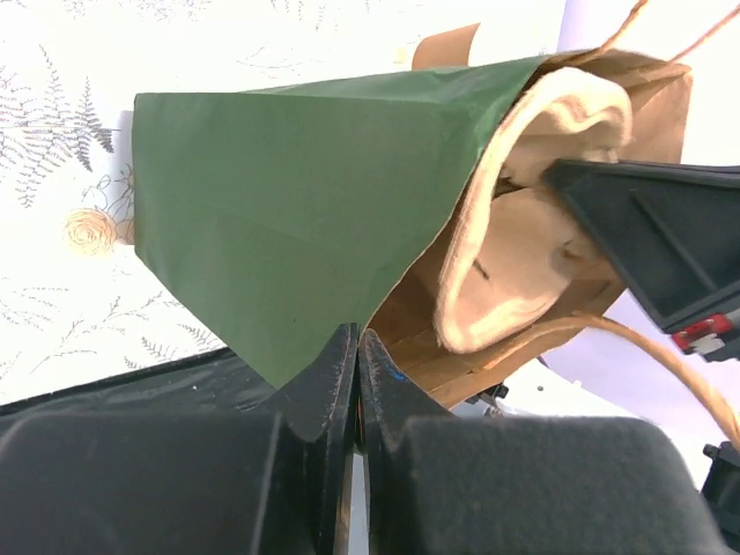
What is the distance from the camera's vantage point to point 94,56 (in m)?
0.29

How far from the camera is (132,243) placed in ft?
1.11

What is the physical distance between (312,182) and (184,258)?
0.380ft

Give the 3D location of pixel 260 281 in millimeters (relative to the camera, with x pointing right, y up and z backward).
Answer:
(-42, 0, -189)

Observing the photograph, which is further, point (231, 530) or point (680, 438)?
point (680, 438)

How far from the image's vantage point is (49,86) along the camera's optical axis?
279 millimetres

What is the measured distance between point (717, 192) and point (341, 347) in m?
0.16

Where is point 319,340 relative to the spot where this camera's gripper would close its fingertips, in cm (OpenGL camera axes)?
(-1.3, -0.3, -1.3)

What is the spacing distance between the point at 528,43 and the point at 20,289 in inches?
25.63

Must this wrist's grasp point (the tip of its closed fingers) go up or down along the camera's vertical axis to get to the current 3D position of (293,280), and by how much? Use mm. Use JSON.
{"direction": "up", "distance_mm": 18}

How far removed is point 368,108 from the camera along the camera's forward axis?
14.2 centimetres

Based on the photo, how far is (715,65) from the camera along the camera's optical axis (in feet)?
1.89

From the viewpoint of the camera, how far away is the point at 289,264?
6.82 inches

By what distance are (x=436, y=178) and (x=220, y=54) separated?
0.29 m

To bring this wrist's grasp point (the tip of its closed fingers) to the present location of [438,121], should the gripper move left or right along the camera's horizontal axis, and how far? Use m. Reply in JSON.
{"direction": "right", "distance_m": 0.023}

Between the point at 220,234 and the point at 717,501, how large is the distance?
17.97 inches

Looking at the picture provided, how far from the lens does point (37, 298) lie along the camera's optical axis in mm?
307

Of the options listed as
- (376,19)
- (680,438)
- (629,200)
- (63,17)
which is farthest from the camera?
(680,438)

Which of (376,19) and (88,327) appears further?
(376,19)

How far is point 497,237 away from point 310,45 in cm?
28.2

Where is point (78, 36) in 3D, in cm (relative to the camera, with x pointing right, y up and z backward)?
(-17.8, 15.4, -28.2)

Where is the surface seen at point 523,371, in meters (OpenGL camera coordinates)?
(0.184, -0.102, -0.513)

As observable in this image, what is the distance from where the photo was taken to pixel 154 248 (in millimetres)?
280

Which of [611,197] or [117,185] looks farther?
[117,185]

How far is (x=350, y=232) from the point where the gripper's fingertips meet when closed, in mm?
34

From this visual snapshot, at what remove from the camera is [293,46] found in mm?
383

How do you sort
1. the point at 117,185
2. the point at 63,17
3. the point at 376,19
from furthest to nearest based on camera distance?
the point at 376,19 > the point at 117,185 > the point at 63,17
